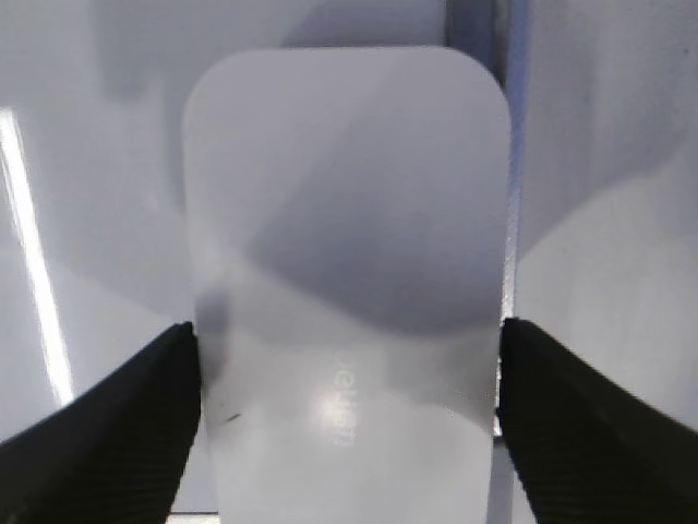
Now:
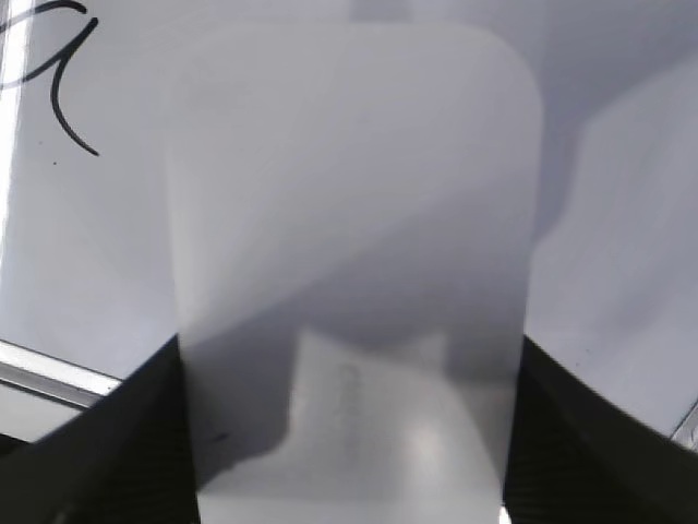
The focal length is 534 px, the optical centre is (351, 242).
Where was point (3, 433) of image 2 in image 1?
out of view
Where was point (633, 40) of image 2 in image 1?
out of view
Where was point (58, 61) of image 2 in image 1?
out of view
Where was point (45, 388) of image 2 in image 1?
out of view
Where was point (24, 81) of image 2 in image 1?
out of view
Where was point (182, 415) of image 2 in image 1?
on the gripper
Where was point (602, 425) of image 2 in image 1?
on the gripper
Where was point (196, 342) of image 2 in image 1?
moved
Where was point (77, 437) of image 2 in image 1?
on the gripper
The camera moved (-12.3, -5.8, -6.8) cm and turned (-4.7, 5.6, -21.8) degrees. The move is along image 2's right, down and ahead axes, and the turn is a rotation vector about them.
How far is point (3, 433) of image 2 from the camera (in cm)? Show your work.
Match in image 1: out of view, so can't triangulate
Depth ≈ 22.7 cm
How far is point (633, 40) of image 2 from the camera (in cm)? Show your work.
Match in image 1: out of view, so can't triangulate
Depth ≈ 16.8 cm
